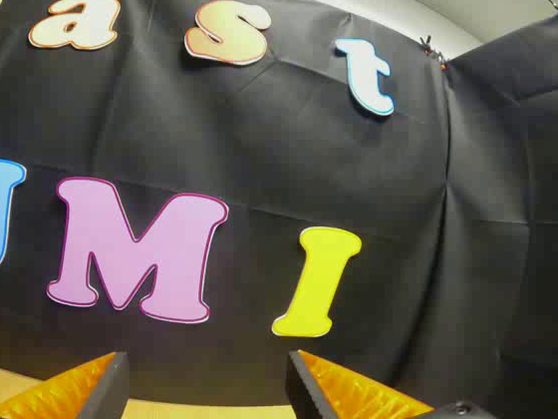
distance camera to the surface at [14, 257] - 51.0 centimeters.
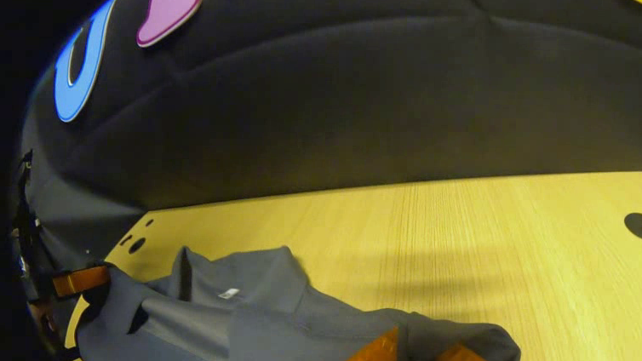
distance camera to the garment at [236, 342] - 16.7 centimeters.
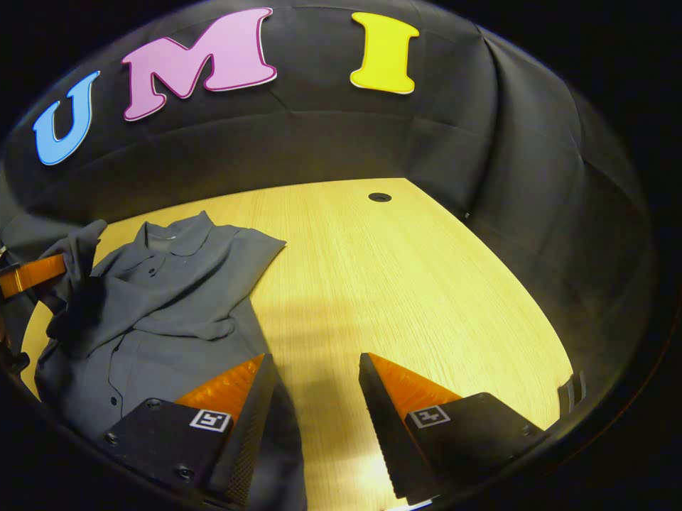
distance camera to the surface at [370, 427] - 15.1 centimeters.
